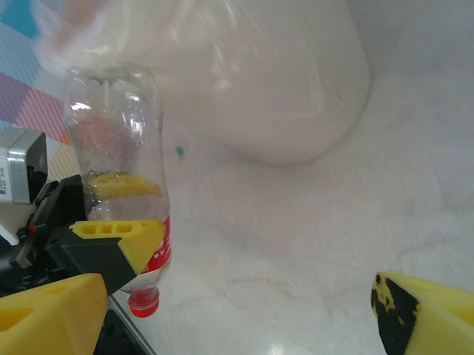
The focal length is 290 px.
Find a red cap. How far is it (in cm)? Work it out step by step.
Location: (144, 301)
Edge pixels: (128, 304), (158, 302)
Apparent span = sqrt((158 - 128)^2 + (304 - 302)^2) = 30 px
Real span ≈ 3.0 cm
Depth = focal length * real span / apparent span = 290 * 3.0 / 30 = 29.0 cm
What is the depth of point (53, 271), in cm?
20.2
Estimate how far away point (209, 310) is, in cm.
43.1
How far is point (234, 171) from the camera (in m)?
0.49
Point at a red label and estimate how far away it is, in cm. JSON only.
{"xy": [161, 255], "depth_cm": 25.1}
